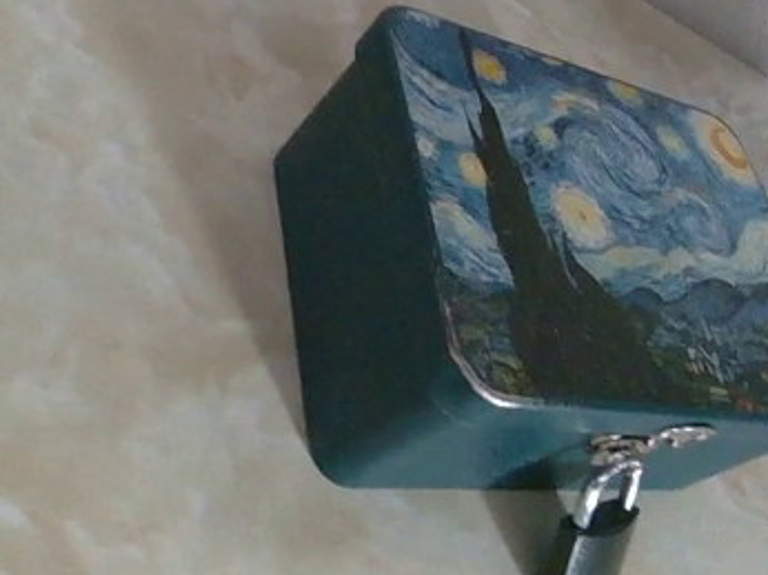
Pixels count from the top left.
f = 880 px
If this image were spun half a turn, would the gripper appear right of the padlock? yes
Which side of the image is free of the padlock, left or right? left
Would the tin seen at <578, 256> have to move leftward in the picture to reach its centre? yes
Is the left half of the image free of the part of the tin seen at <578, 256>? yes
